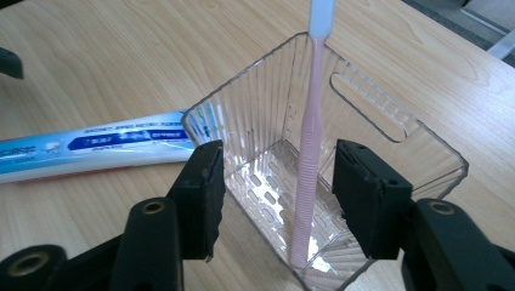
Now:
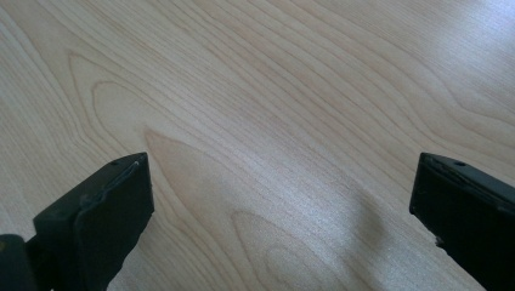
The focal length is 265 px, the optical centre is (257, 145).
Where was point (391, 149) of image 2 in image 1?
out of view
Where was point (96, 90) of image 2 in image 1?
out of view
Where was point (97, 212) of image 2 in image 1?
on the gripper
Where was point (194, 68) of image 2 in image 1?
out of view
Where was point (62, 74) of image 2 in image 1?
out of view
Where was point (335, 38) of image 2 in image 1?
out of view
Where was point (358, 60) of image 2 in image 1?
out of view
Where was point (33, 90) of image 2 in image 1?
out of view
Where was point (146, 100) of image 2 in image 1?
out of view
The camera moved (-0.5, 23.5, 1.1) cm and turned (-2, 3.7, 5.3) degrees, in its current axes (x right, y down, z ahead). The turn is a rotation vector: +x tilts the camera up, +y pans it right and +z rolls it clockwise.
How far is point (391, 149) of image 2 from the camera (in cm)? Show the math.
In image 1: out of view, so can't triangulate
Depth ≈ 12.6 cm
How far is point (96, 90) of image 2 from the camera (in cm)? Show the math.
In image 1: out of view, so can't triangulate
Depth ≈ 13.7 cm
